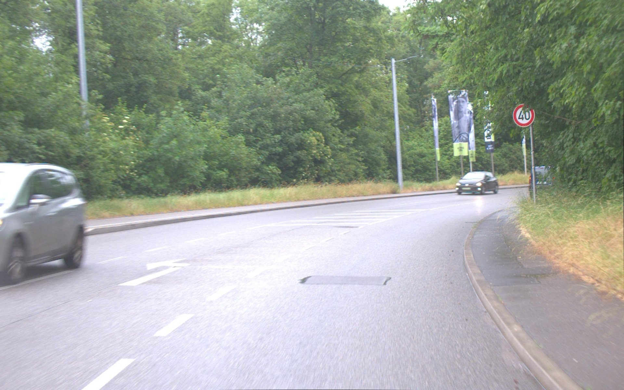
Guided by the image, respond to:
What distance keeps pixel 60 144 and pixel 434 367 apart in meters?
29.8

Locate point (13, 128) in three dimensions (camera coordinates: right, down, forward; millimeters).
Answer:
(-8887, -1872, 33373)

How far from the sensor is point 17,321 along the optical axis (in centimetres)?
1149

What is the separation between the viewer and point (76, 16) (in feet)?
161

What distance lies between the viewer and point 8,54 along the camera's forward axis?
35.7 m

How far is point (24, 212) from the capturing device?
1550 cm

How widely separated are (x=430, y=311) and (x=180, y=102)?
54.6m

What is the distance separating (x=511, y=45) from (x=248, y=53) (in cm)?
4848

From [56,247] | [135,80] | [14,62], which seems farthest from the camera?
[135,80]

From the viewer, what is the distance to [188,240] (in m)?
25.0

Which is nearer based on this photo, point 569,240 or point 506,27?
point 569,240

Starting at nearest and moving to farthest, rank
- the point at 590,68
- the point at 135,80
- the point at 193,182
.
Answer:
the point at 590,68, the point at 193,182, the point at 135,80

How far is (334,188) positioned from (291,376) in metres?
56.7

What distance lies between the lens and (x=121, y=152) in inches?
1693

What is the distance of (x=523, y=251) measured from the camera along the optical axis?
65.9 feet

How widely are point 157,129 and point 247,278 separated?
40125 mm

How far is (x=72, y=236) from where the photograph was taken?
16.6m

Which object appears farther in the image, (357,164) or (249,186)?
(357,164)

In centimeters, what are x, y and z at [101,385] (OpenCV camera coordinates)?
(-151, 140, 804)

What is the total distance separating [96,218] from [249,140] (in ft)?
134

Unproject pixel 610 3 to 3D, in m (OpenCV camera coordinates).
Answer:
(4.15, -2.57, 15.40)

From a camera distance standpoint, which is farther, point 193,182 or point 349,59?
point 349,59

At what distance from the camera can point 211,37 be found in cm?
7658
